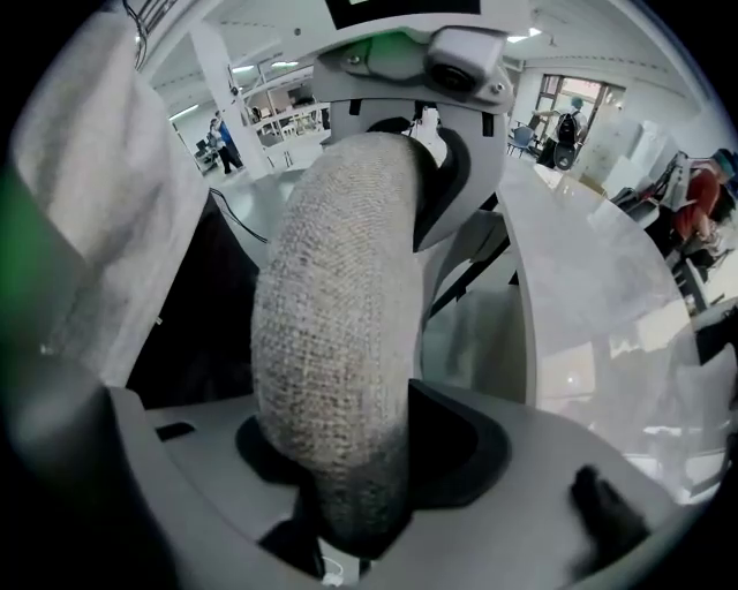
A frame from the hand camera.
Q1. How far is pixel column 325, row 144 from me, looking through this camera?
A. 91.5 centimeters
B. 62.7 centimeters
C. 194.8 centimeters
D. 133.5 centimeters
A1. D. 133.5 centimeters

